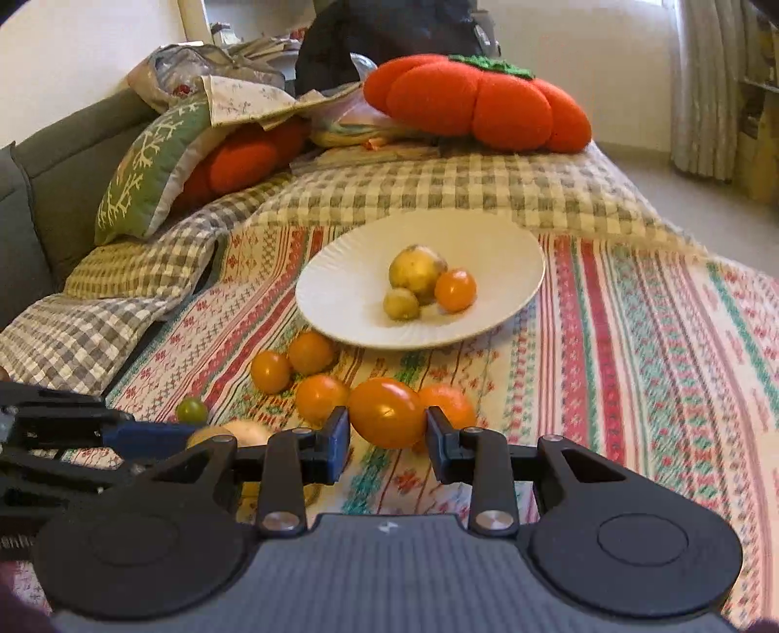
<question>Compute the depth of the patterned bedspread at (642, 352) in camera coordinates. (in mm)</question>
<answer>237 mm.</answer>
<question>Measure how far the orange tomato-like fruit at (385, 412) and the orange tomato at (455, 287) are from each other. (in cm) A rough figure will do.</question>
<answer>16 cm.</answer>
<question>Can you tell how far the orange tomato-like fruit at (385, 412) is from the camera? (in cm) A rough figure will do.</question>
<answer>14 cm.</answer>
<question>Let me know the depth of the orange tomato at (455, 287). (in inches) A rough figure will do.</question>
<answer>11 in.</answer>
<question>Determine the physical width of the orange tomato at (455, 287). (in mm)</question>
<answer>33 mm.</answer>
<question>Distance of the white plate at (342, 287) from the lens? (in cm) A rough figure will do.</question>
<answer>33 cm.</answer>
